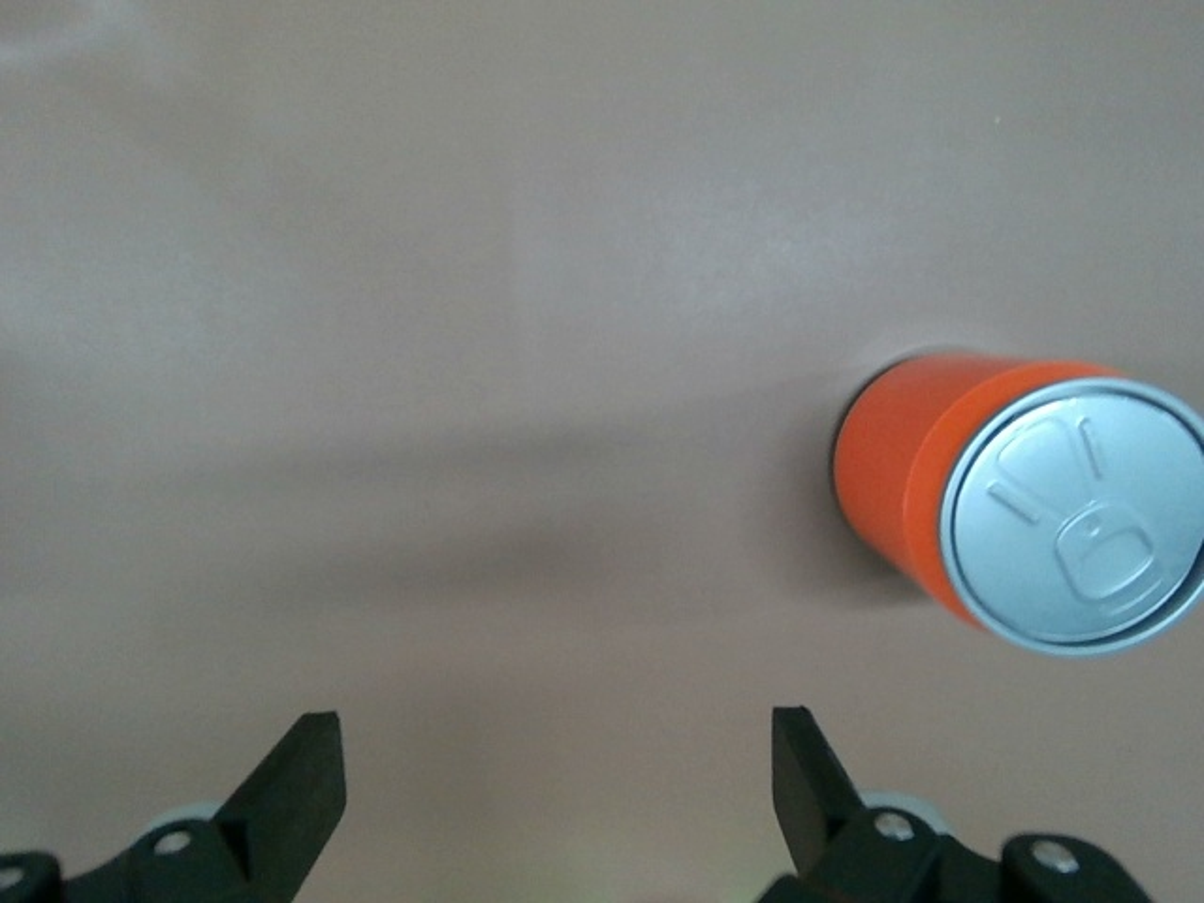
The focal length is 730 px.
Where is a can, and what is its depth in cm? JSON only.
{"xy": [1029, 490], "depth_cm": 41.8}
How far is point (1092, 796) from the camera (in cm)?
65.6
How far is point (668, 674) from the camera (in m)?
0.658
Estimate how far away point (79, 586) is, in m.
0.669
